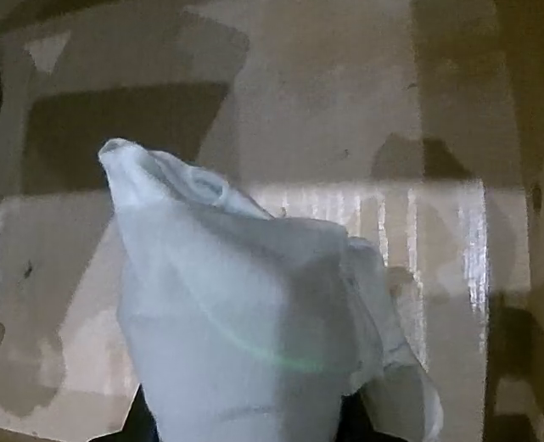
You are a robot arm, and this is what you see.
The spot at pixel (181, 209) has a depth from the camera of 98 millimetres.
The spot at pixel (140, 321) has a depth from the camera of 97 millimetres.
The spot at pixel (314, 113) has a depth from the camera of 201 millimetres.
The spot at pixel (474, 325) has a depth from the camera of 171 millimetres.
